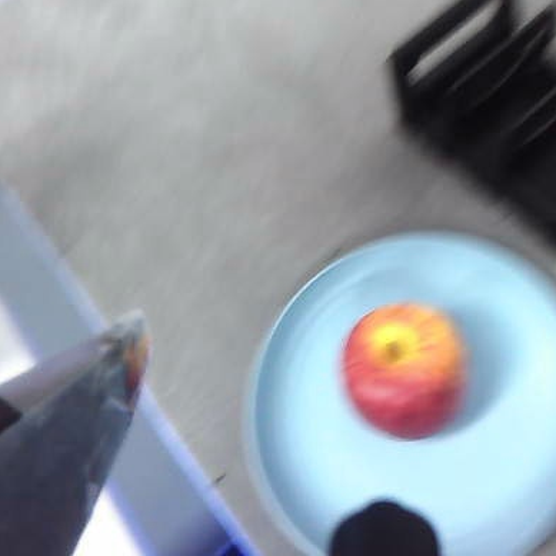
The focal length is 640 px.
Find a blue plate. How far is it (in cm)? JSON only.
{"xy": [498, 478], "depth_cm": 36.2}
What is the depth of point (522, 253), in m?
0.44
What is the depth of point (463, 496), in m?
0.36
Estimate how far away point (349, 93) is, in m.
0.53
